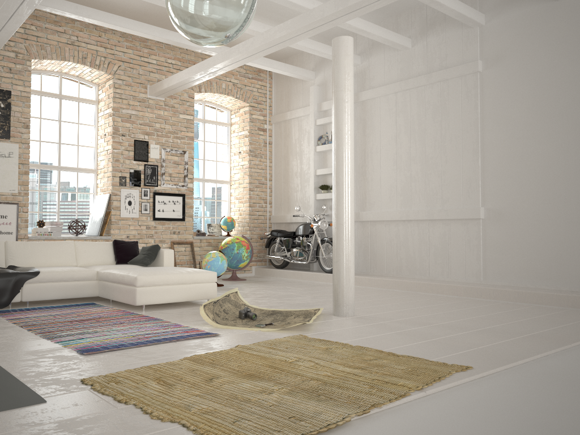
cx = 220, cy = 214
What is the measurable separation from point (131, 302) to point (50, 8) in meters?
4.41

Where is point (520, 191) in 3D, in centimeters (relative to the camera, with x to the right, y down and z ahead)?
(429, -34, 721)

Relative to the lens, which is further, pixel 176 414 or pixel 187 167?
pixel 187 167

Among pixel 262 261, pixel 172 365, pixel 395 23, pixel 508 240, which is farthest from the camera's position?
pixel 262 261

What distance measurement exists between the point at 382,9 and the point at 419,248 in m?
4.15

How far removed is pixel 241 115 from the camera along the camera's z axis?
11.2 metres

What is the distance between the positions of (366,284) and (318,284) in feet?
2.89

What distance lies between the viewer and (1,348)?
3919 mm

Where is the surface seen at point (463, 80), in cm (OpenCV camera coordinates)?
(381, -211, 790)

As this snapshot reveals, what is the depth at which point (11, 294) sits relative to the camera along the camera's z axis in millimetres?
5912

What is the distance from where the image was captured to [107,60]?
9023 mm

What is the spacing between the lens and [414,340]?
169 inches

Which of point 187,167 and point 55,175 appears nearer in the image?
point 55,175

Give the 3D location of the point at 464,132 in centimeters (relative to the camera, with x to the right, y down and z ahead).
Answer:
(381, -128, 787)

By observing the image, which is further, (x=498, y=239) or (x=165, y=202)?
(x=165, y=202)

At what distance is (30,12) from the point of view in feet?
19.5

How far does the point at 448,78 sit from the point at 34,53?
6690 mm

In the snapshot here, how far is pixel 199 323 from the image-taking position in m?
5.04

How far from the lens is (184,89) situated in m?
9.99

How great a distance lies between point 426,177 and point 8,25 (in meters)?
6.64

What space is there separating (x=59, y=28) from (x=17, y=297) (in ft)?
15.9

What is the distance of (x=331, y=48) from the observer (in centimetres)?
901

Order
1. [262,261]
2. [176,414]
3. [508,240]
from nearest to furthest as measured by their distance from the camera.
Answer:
1. [176,414]
2. [508,240]
3. [262,261]
